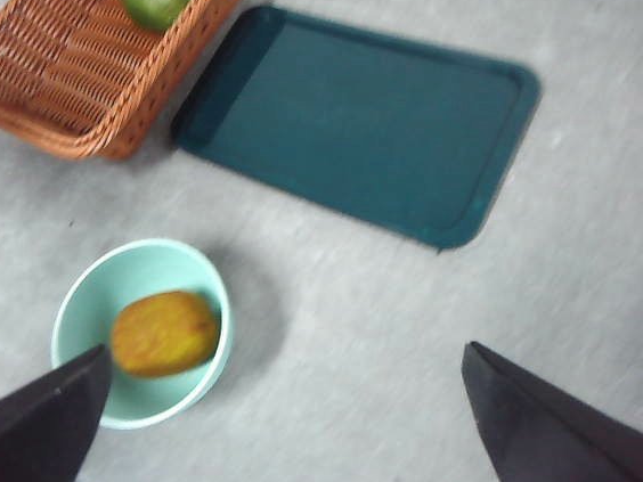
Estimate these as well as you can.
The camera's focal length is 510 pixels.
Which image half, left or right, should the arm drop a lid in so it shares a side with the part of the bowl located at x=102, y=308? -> left
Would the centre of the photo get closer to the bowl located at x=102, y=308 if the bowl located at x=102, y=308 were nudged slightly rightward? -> yes
